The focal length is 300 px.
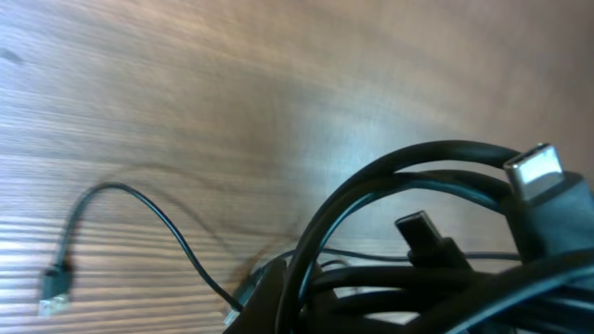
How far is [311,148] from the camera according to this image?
0.25 m

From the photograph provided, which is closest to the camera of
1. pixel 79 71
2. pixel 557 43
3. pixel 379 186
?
pixel 379 186

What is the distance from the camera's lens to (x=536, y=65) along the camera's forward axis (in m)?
0.37

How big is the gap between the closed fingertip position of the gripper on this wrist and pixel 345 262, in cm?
20.8

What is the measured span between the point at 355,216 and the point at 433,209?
0.358ft

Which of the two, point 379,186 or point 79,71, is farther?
point 79,71

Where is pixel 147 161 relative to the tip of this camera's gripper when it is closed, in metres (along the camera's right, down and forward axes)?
(-0.096, -0.037, 0.098)

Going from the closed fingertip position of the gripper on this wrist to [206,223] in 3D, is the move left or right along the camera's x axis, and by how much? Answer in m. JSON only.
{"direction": "left", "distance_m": 0.066}

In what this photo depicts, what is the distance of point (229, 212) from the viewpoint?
0.23m

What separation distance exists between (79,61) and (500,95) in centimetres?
40.3

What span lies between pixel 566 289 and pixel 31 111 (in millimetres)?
232

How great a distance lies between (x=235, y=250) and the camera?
235 mm

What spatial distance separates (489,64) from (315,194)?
0.815 feet

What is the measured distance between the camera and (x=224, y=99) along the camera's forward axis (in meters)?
0.21

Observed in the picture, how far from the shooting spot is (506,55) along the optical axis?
337mm

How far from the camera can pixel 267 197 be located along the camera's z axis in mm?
238

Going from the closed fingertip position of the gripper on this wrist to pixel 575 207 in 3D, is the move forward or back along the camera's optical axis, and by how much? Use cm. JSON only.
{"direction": "back", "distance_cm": 2.8}

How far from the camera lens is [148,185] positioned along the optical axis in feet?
0.65

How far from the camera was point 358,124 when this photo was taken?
0.26 meters

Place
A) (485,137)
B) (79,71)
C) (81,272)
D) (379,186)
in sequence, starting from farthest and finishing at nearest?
(485,137) > (81,272) > (79,71) > (379,186)

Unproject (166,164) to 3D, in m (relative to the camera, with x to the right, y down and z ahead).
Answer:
(-0.087, -0.002, 0.199)

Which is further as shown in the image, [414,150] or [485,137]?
[485,137]

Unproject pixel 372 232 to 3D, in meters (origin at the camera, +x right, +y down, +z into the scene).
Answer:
(0.074, 0.064, 0.299)

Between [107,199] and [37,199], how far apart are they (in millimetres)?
34

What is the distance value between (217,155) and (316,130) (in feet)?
0.27

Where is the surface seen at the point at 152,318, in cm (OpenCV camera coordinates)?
(-10.5, 11.0, 21.6)

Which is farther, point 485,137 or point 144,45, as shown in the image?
point 485,137
